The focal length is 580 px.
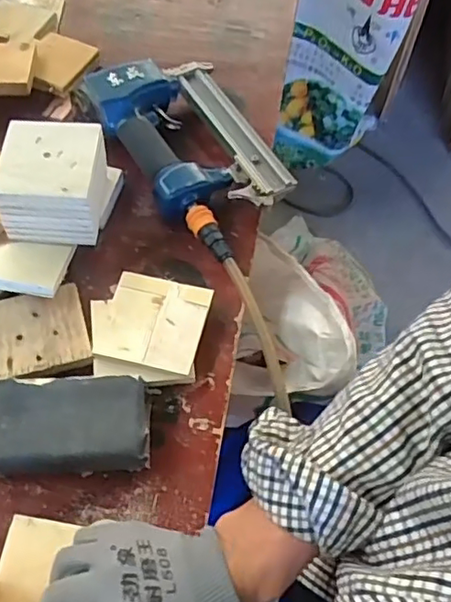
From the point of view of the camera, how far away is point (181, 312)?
0.53m

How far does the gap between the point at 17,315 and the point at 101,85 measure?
26.9 cm

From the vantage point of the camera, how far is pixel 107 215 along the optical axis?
1.965 feet

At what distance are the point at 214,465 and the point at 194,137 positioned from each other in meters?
0.38

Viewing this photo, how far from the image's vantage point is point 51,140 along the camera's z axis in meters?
0.53

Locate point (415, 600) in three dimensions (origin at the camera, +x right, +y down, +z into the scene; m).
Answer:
(0.098, 0.160, 0.316)

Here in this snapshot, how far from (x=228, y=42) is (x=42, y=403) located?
0.54 m

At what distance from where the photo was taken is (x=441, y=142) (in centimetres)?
158.9

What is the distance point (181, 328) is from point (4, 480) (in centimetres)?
20.1

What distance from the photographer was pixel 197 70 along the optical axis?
675 millimetres

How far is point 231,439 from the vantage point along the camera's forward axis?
60.9cm

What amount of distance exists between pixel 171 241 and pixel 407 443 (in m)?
0.32

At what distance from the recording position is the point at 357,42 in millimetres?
1129

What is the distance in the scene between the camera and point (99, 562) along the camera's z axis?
1.192 feet

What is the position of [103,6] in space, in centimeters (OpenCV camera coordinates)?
(-17.0, -39.2, 77.3)

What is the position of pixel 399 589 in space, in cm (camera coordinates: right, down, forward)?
(9.3, 16.1, 32.9)

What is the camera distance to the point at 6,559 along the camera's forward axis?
0.41 m
